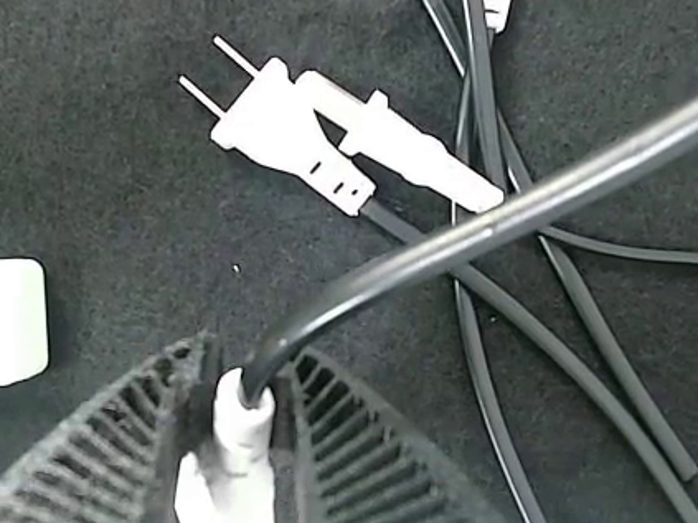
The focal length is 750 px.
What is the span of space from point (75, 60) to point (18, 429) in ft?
0.31

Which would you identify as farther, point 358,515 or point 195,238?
point 195,238

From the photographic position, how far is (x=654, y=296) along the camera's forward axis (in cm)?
18.0

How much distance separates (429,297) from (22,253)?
0.335ft

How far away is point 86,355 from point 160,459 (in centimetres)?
9.3

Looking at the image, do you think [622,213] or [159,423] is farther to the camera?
[622,213]

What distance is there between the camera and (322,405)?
114 mm

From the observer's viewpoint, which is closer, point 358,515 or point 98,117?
point 358,515

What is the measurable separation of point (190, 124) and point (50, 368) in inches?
2.79

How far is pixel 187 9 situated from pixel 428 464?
0.13m

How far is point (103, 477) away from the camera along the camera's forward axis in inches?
3.66

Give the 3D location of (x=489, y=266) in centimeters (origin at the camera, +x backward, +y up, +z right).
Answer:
(-18.0, -0.1, 3.3)

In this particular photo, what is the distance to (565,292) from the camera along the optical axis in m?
0.18

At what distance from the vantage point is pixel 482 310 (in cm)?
18.1

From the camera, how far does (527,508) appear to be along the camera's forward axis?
17.4cm

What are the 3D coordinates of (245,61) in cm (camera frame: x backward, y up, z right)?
(-17.5, 4.7, -2.4)

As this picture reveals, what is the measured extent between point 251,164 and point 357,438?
0.09 meters

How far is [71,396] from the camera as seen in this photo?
0.18m

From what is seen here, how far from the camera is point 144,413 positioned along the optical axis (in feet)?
0.35

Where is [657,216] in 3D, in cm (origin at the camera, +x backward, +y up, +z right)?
(-17.9, 1.0, 7.0)

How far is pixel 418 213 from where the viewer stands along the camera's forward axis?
0.592 ft
